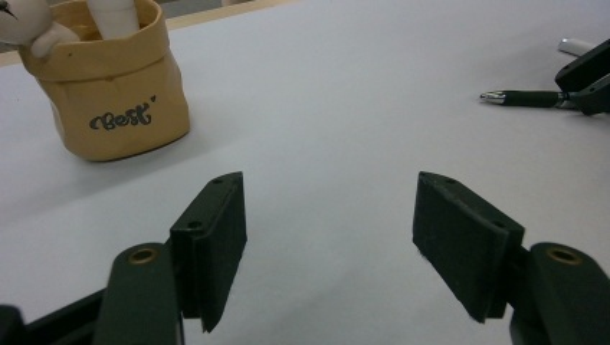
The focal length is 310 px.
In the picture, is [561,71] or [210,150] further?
[561,71]

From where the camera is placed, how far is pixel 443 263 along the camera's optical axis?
0.086 m

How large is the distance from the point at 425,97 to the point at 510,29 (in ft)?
0.612

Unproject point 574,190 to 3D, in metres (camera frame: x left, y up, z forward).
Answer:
(-0.168, -0.011, 0.192)

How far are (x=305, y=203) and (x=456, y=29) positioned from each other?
0.994 feet

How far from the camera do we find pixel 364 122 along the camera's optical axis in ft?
0.785

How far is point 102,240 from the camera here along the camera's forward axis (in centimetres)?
16.6

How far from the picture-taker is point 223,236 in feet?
0.256

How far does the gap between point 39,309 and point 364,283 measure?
0.150 m

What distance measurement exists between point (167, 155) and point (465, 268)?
193mm

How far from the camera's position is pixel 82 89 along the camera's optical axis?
0.166m

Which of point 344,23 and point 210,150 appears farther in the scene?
point 344,23

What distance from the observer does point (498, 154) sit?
216mm

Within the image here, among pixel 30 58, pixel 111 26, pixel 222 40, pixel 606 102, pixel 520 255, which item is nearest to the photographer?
pixel 520 255

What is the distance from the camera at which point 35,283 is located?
0.149 m

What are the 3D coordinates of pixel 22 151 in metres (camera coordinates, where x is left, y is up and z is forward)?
(0.195, 0.015, 0.214)

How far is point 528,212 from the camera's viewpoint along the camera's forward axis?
0.181m

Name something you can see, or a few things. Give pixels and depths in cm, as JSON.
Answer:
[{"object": "pouch", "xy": [115, 92], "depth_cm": 17.3}]
